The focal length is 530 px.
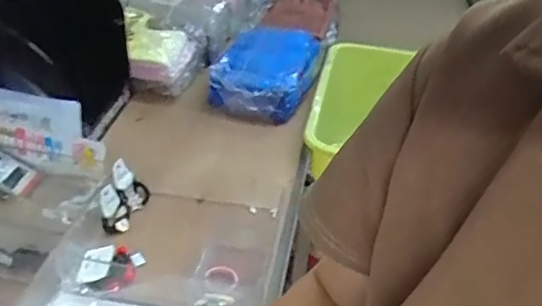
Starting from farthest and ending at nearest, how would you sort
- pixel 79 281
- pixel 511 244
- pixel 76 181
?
pixel 76 181 > pixel 79 281 > pixel 511 244

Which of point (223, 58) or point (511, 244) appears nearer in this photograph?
point (511, 244)

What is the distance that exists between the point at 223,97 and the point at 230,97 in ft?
0.042

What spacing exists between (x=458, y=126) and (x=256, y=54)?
97.5 cm

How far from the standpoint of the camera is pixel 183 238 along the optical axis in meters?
0.820

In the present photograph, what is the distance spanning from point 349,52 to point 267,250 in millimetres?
679

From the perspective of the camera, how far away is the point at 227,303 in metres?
0.705

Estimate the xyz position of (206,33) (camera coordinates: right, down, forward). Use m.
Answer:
(-0.146, -0.272, 1.207)

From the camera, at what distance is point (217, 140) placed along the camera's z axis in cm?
102.1

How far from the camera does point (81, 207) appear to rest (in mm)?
844

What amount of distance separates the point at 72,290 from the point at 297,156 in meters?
0.474

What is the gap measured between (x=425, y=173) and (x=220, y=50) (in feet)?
3.458

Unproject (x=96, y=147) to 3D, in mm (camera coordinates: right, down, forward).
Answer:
(-304, -10, 921)

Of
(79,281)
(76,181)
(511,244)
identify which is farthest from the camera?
(76,181)

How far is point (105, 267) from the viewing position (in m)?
0.733

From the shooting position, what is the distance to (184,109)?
112.3 centimetres

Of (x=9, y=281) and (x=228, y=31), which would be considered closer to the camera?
(x=9, y=281)

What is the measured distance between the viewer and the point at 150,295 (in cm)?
71.4

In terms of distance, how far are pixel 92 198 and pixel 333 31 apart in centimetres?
78.6

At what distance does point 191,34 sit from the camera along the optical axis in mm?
1180

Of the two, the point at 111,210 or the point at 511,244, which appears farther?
the point at 111,210

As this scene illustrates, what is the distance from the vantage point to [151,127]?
1.069 meters

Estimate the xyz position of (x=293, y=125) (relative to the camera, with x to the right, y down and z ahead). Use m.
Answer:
(0.045, -0.054, 1.051)
